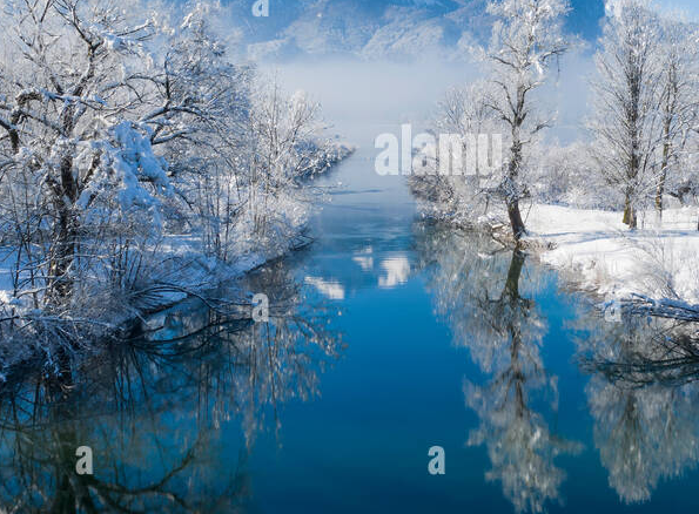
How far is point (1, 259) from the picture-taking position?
23222mm

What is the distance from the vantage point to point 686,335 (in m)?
19.2

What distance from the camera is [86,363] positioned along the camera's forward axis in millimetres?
18958

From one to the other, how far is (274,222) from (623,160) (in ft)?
53.1

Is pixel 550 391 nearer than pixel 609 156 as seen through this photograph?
Yes

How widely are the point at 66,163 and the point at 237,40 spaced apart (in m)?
9.05

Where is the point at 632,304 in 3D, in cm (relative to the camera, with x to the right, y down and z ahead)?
(853, 142, 2038)

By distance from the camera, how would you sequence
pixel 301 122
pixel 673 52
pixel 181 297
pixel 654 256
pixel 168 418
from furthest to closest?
pixel 301 122
pixel 673 52
pixel 181 297
pixel 654 256
pixel 168 418

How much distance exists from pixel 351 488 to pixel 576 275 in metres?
17.7

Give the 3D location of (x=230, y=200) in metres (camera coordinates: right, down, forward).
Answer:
(-4.95, -2.54, 31.33)

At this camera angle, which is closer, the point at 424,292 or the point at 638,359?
the point at 638,359

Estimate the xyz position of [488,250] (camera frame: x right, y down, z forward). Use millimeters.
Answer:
(6798, -345, 33516)

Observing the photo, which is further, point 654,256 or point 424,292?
point 424,292

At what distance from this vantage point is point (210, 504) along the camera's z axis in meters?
11.9

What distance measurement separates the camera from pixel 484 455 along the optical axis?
41.9 feet

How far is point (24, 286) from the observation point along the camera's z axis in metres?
19.0

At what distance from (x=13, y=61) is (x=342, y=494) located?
15452 mm

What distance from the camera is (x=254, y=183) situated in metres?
32.8

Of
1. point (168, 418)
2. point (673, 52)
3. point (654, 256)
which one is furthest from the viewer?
point (673, 52)

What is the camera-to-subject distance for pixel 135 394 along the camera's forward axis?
16983mm

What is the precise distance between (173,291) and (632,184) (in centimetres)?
2011

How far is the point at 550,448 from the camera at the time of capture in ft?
42.9

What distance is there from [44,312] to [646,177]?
25014mm
